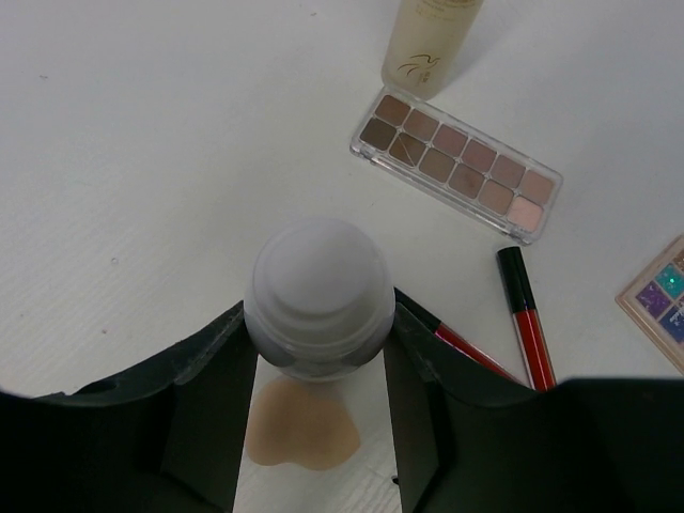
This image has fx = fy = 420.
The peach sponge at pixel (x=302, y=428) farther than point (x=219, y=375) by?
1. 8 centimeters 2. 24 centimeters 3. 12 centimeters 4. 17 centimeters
3
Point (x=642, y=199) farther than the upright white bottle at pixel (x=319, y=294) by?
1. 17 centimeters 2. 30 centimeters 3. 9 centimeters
1
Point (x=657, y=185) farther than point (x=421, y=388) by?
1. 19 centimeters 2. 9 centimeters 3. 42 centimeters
1
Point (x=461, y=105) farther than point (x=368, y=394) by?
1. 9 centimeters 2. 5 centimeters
2
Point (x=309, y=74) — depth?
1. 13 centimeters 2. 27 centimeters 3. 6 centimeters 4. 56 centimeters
2
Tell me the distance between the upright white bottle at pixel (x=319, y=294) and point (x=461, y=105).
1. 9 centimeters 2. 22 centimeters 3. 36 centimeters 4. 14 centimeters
2
